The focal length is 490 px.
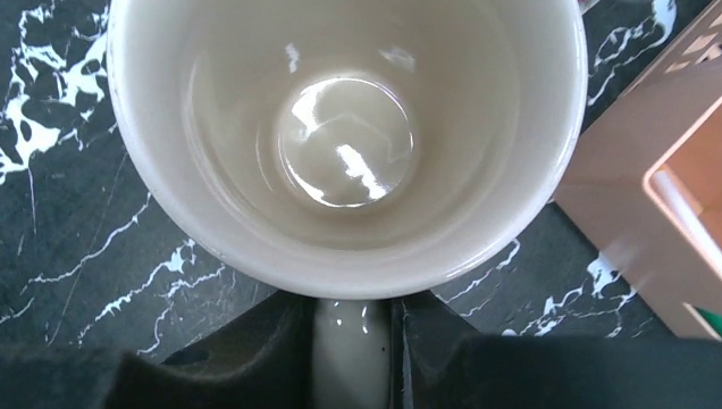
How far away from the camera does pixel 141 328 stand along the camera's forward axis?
0.25 m

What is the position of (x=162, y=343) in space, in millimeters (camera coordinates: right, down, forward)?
(-100, 70, 251)

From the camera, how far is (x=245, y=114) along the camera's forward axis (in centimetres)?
12.1

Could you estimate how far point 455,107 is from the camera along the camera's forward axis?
4.83 inches

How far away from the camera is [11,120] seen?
23.9 cm

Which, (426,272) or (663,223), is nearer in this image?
(426,272)

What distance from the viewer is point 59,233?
244 millimetres

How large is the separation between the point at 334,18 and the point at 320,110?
2.4cm

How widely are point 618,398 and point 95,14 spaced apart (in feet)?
0.90

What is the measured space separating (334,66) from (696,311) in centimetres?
21.5

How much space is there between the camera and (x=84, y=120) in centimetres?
24.2

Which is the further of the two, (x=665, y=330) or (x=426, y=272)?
(x=665, y=330)

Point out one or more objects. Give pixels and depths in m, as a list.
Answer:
- large cream cup (347, 100): 0.134 m

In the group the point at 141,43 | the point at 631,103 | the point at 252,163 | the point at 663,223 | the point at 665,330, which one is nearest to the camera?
the point at 141,43

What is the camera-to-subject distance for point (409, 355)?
0.253 ft

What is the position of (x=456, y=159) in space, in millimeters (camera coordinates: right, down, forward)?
(24, -11, 121)

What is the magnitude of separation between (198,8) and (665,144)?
16.8 centimetres

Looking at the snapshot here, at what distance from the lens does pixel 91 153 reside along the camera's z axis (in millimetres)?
243
